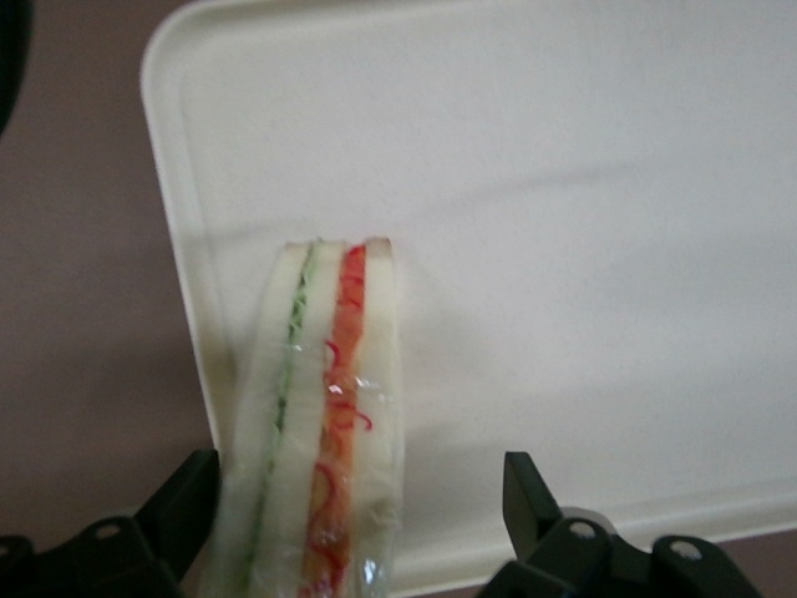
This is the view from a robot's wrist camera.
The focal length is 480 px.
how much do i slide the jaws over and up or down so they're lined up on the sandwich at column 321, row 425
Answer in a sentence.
Centering the claw on the sandwich at column 321, row 425 means moving it 0.5 in left and 0.8 in up.

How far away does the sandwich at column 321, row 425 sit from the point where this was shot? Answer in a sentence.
From where the picture was taken, the sandwich at column 321, row 425 is about 5.7 in away.

